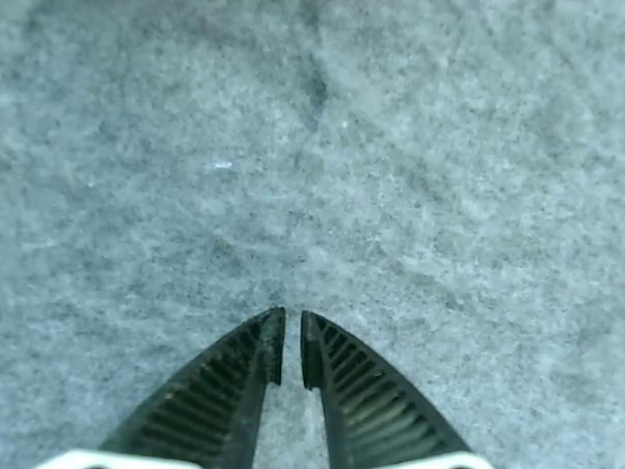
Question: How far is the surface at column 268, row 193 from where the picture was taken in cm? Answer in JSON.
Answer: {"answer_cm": 13.5}

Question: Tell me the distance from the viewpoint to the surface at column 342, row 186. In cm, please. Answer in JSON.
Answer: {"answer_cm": 13.7}

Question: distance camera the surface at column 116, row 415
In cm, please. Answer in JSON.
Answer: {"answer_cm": 12.6}

